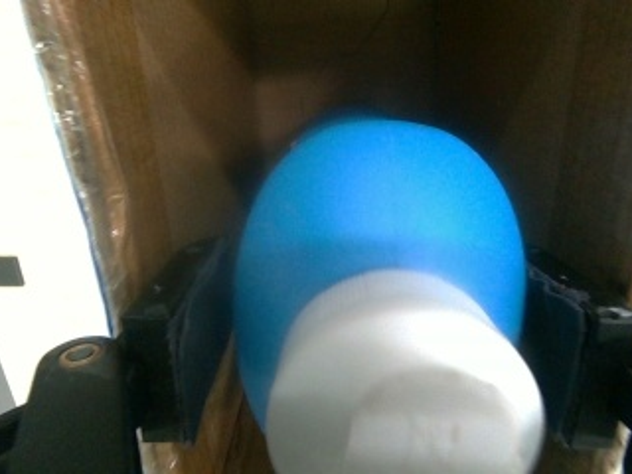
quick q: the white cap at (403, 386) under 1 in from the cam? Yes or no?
no
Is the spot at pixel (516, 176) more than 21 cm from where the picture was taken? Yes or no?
no
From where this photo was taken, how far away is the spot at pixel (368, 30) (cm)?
21.4 cm
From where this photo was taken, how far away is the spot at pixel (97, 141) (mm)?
73 mm
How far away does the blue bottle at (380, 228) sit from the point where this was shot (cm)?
7.3 cm
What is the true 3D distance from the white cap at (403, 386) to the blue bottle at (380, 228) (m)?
0.029 m
